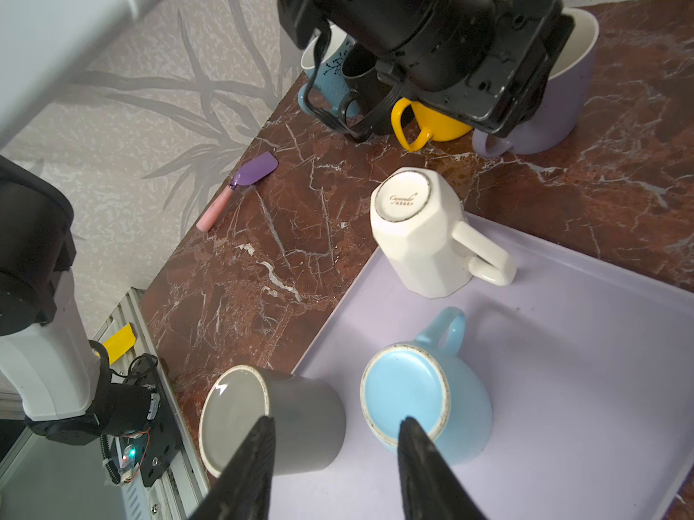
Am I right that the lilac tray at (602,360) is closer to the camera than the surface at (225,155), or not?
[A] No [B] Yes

B

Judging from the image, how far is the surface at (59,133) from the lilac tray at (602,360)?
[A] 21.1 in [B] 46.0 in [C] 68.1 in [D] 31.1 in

D

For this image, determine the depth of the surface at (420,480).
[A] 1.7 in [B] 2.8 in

B

